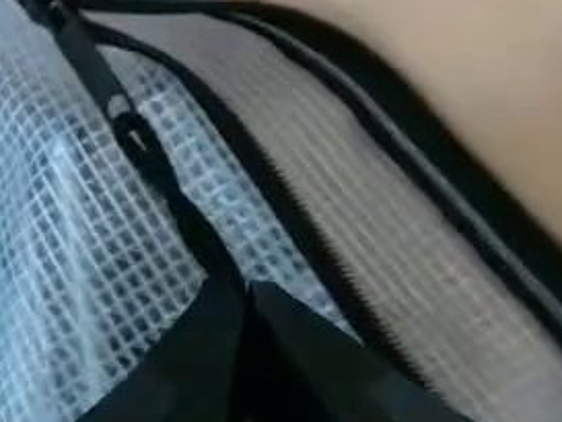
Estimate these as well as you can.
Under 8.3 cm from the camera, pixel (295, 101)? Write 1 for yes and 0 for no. 0
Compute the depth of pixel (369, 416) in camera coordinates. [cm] Roughly 6 cm.
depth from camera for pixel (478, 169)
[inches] Roughly 5 in.
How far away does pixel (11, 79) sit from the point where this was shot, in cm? Roughly 12 cm.
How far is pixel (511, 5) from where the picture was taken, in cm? Roughly 13 cm.
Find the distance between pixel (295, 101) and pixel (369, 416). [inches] Roughly 3 in.
